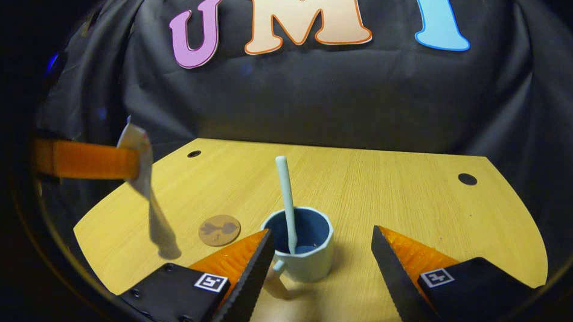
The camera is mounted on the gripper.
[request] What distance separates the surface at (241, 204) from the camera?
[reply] about 15.7 inches
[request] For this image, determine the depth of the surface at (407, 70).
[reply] about 14.8 inches
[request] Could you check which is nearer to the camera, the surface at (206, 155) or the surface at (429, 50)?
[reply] the surface at (429, 50)
